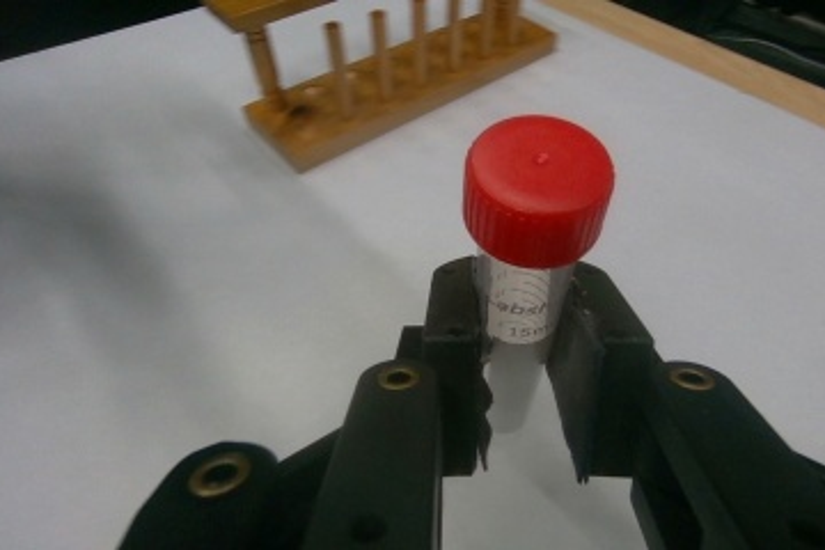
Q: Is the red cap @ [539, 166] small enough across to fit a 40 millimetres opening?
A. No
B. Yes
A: B
